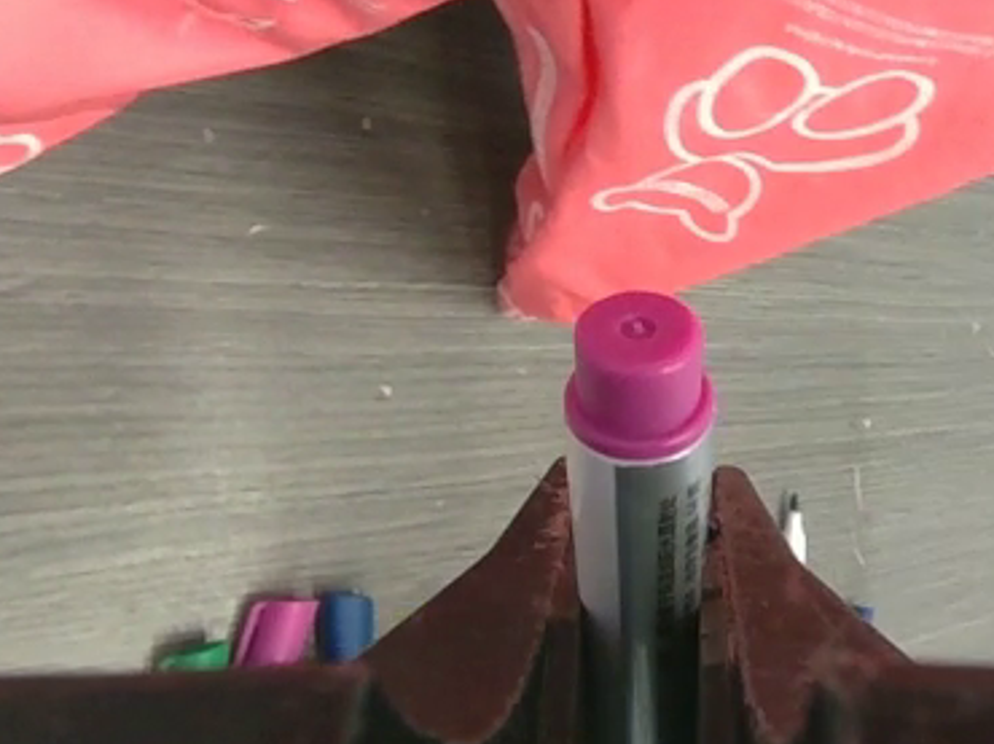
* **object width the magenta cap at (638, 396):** 1.0cm
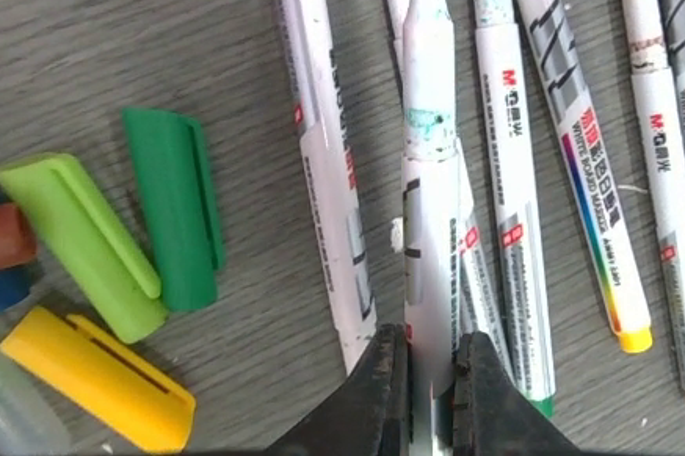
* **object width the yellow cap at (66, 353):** 1.4cm
